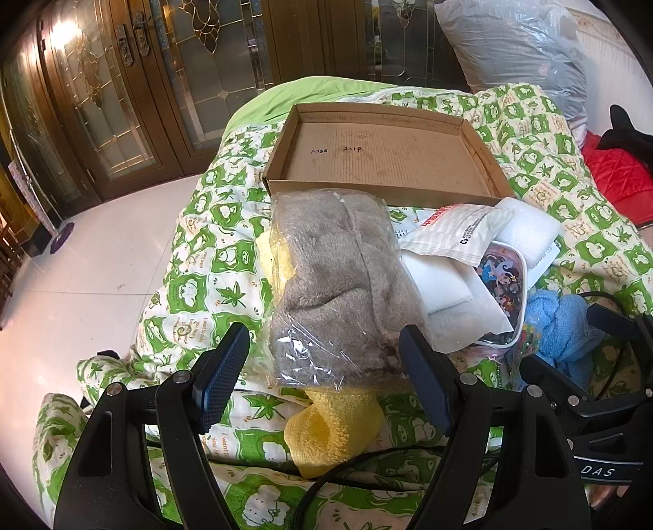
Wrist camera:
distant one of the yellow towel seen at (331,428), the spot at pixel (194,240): spot at pixel (194,240)
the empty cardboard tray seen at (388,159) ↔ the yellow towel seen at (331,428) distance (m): 0.32
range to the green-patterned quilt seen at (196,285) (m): 0.21
